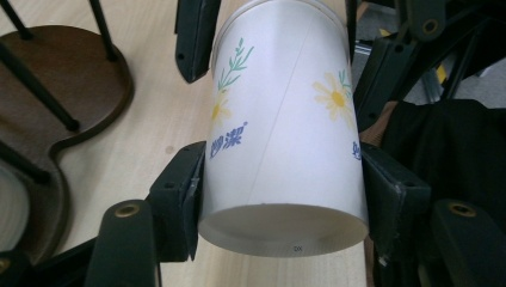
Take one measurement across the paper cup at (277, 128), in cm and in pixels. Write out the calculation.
Real size ≈ 4.4 cm
Edges: (211, 128), (356, 128)
Apparent size = 356 − 211 = 145 px
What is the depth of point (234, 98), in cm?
7.6
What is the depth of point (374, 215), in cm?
7.5
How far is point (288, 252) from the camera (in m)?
0.091
